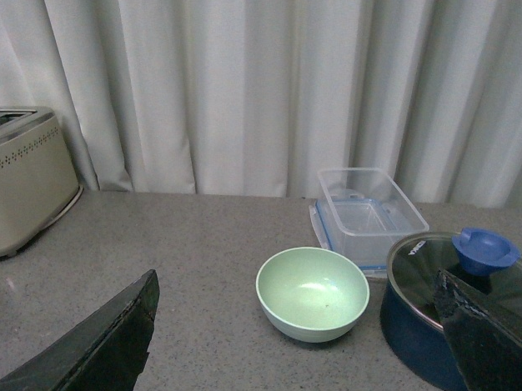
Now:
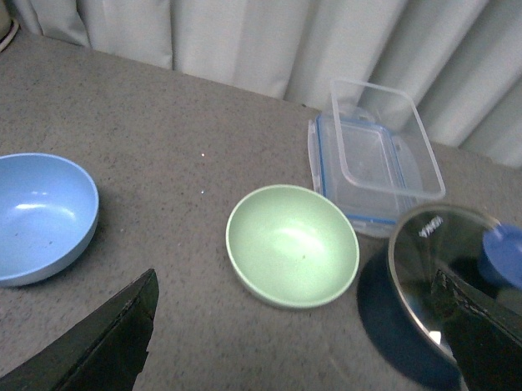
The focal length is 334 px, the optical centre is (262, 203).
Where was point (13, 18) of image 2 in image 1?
[80, 184]
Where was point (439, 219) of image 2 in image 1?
[422, 241]
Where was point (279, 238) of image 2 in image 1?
[302, 290]
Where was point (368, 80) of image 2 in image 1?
[348, 166]
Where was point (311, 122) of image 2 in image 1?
[311, 207]
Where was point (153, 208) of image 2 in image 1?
[196, 290]
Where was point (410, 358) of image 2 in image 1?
[437, 362]
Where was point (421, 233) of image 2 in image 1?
[410, 253]
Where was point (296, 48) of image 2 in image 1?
[286, 156]
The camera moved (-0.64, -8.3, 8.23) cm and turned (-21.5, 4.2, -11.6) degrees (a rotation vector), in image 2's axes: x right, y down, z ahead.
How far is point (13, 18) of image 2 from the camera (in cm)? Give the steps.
Same point in image 1: (80, 184)
Lens distortion: small
Without the rotation = (80, 184) rotated by (21.5, -4.2, 11.6) degrees = (44, -3)
Shift in x = 44 - 13 = 31 px
Pixels from centre = 44 - 262 = -218 px
Depth = (focal length * move right - pixels from centre * move ahead) / shift = (334 * (-0.64) - (-218) * 8.23) / 31 = (-213.76 - (-1794.14)) / 31 = 1580.38 / 31 = 51.0 cm
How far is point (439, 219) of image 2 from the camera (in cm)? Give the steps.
Same point in image 1: (422, 241)
Lens distortion: small
Without the rotation = (422, 241) rotated by (21.5, -4.2, 11.6) degrees = (396, 144)
Shift in y = 144 - 219 = -75 px
Pixels from centre = 144 - 203 = -59 px
Depth = (focal length * move down - pixels from centre * move ahead) / shift = (334 * (-8.3) - (-59) * 8.23) / (-75) = (-2772.2 - (-485.57)) / (-75) = -2286.63 / (-75) = 30.5 cm
